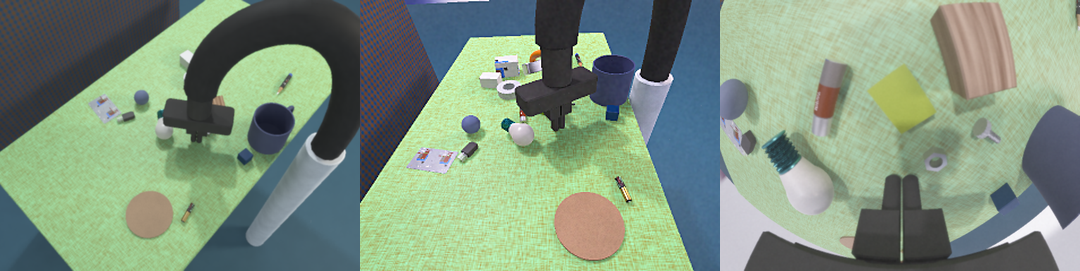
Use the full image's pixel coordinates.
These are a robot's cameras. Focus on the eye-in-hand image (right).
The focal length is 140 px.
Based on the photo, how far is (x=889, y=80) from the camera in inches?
2.79

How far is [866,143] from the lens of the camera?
105mm

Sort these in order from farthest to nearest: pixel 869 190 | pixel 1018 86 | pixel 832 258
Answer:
pixel 869 190, pixel 1018 86, pixel 832 258

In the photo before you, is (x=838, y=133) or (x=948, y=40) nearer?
(x=948, y=40)

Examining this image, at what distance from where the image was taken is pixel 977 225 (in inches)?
6.83

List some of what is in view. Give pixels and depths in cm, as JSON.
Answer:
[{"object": "cube", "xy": [1005, 199], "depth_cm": 11.4}, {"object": "block", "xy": [902, 99], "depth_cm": 7.5}, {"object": "battery", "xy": [826, 96], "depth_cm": 7.4}, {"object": "bolt", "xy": [983, 130], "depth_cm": 8.2}, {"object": "plug", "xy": [748, 142], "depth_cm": 9.6}, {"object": "nut", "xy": [936, 163], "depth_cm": 10.7}]

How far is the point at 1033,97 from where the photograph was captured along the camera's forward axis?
8.1 centimetres

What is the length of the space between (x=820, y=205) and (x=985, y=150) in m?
0.141

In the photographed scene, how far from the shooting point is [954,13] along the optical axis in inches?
1.65

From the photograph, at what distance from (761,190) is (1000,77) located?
0.344 meters

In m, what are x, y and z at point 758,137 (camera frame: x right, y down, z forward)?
(-0.162, 0.003, 0.107)

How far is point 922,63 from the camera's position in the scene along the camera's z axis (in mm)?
78

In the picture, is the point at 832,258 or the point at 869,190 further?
the point at 869,190

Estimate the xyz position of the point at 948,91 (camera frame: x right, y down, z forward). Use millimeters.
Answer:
(31, -28, 85)

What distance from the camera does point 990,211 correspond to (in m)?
0.154

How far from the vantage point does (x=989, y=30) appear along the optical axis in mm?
44

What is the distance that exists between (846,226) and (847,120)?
0.563 feet

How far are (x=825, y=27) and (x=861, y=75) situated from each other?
0.044 m
